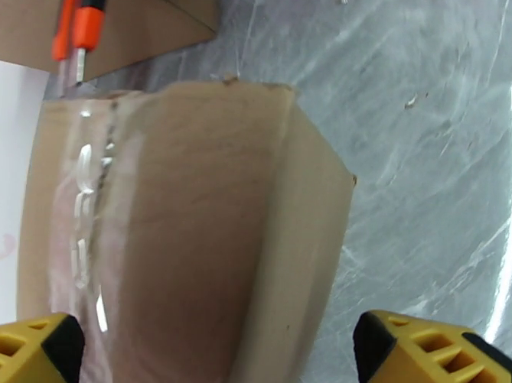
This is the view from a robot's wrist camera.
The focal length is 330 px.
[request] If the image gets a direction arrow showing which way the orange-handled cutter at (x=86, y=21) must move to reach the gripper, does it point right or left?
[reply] right
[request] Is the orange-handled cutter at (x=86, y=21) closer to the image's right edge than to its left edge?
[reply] no
